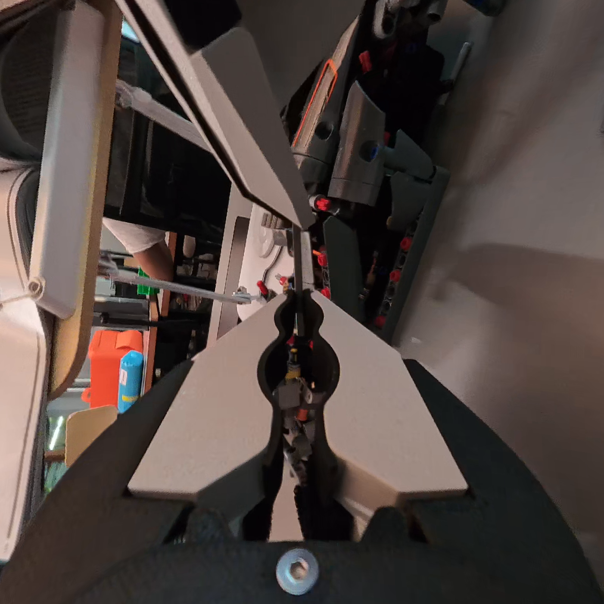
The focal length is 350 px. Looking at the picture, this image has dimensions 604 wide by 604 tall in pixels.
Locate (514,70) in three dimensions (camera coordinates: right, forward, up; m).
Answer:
(0.082, 0.142, 0.089)

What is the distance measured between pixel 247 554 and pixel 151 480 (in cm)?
2.5

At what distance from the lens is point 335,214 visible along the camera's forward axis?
0.159 meters

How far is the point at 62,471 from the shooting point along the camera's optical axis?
160.10 inches

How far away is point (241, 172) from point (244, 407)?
0.249 feet

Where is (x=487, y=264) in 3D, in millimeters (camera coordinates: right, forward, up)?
(73, 140, 14)

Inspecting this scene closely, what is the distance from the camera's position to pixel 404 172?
6.11 inches

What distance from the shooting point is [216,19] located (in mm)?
82

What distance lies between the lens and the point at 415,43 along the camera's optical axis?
0.162m

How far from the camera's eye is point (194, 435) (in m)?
0.072

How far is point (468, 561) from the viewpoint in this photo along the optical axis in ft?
0.165

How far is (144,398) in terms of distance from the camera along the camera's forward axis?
0.081 meters

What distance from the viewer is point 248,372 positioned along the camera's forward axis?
0.089 meters

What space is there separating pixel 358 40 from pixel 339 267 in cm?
9.5

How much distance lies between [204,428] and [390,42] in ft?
0.568

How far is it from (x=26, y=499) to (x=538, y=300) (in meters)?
0.293

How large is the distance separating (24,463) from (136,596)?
0.769 feet

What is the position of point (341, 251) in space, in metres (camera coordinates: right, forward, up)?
(0.018, 0.158, 0.022)
